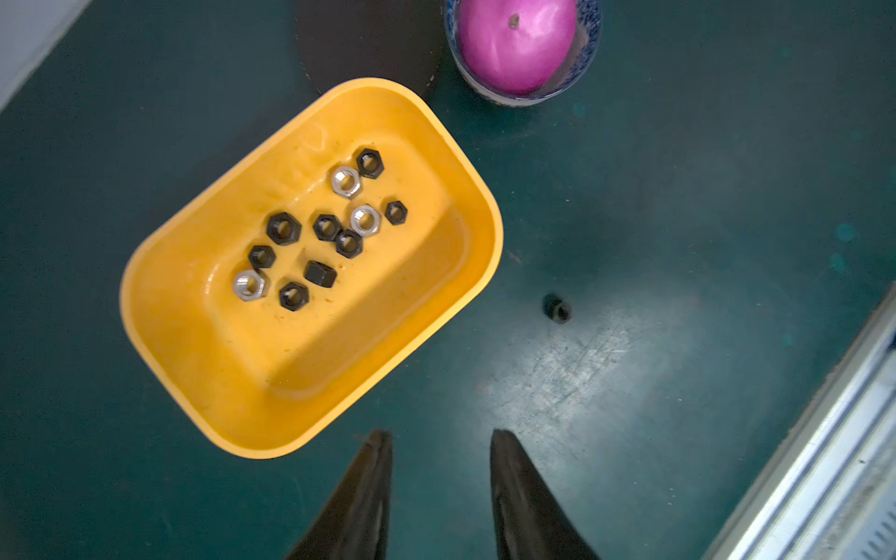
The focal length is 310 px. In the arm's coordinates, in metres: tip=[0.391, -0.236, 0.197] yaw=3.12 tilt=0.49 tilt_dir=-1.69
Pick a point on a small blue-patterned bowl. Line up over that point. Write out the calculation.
Small blue-patterned bowl: at (583, 49)
Where the gripper would land: (432, 336)
Gap right in the image ≈ 0.113 m
Gap up in the image ≈ 0.207 m
Image right, in the arm's axes = (cos(yaw), sin(yaw)) = (cos(3.12), sin(3.12)) = (-1.000, 0.022)
Image up, in the arm's axes = (-sin(yaw), cos(yaw)) = (-0.022, -1.000)
Move = gap right · image right + gap up · image up = 0.113 · (-1.000, 0.022) + 0.207 · (-0.022, -1.000) = (-0.118, -0.205) m
New position = tip + move = (0.391, -0.236) + (-0.118, -0.205) = (0.273, -0.441) m
Length of the move = √((-0.118)² + (-0.205)²) = 0.237 m
Lined up before the move (within 0.02 m)? 0.237 ≥ 0.02, so no
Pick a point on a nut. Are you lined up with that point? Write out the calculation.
Nut: at (284, 228)
Where the gripper would land: (432, 336)
Gap right in the image ≈ -0.125 m
Gap up in the image ≈ 0.088 m
Image right, in the arm's axes = (cos(yaw), sin(yaw)) = (cos(3.12), sin(3.12)) = (-1.000, 0.022)
Image up, in the arm's axes = (-sin(yaw), cos(yaw)) = (-0.022, -1.000)
Move = gap right · image right + gap up · image up = -0.125 · (-1.000, 0.022) + 0.088 · (-0.022, -1.000) = (0.123, -0.091) m
New position = tip + move = (0.391, -0.236) + (0.123, -0.091) = (0.514, -0.327) m
Length of the move = √(0.123² + (-0.091)²) = 0.153 m
Lined up (within 0.02 m)? 0.153 ≥ 0.02, so no
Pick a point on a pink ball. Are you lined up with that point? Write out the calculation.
Pink ball: at (518, 36)
Where the gripper would land: (432, 336)
Gap right in the image ≈ 0.054 m
Gap up in the image ≈ 0.191 m
Image right, in the arm's axes = (cos(yaw), sin(yaw)) = (cos(3.12), sin(3.12)) = (-1.000, 0.022)
Image up, in the arm's axes = (-sin(yaw), cos(yaw)) = (-0.022, -1.000)
Move = gap right · image right + gap up · image up = 0.054 · (-1.000, 0.022) + 0.191 · (-0.022, -1.000) = (-0.058, -0.190) m
New position = tip + move = (0.391, -0.236) + (-0.058, -0.190) = (0.333, -0.426) m
Length of the move = √((-0.058)² + (-0.190)²) = 0.199 m
Lined up (within 0.02 m)? 0.199 ≥ 0.02, so no
